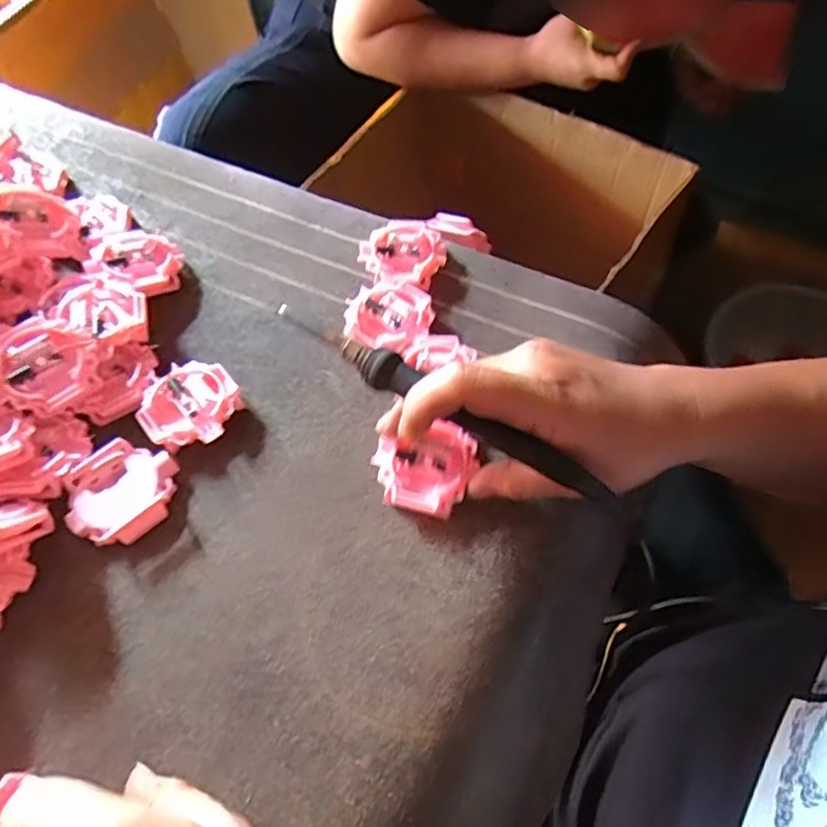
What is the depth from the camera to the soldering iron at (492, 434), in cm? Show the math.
Edge pixels: (285, 319), (608, 486)
Actual size across the line of sight: about 17.4 cm
Apparent size = sqrt((608 - 285)^2 + (486 - 319)^2) = 364 px
Focal length: about 610 px
Depth = focal length * actual size / apparent size = 610 * 17.4 / 364 = 29.2 cm
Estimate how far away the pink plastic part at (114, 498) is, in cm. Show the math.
Edge pixels: (66, 488), (176, 488)
Actual size across the line of sight: about 5.8 cm
Apparent size = 176 - 66 = 110 px
Depth = focal length * actual size / apparent size = 610 * 5.8 / 110 = 32.2 cm
